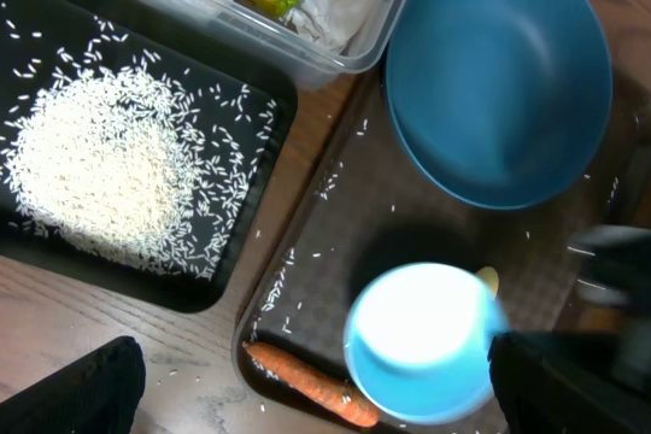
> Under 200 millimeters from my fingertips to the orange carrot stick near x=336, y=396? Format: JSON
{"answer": false}
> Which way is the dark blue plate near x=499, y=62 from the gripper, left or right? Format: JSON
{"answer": "right"}
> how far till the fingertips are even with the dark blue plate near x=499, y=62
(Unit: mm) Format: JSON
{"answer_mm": 311}
